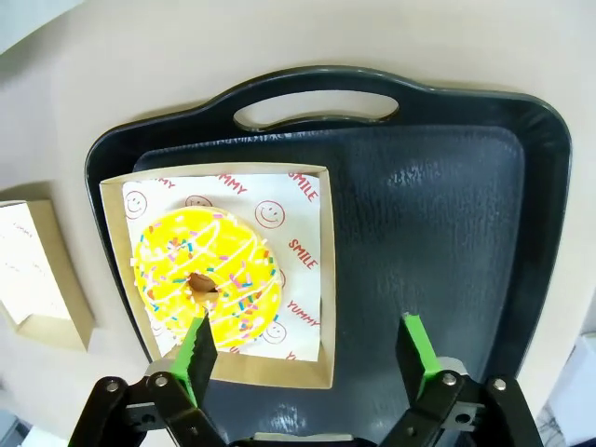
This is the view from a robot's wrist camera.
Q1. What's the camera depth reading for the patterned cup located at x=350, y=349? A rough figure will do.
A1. no patterned cup in this image

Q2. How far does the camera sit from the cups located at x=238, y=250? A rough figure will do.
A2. not in the image

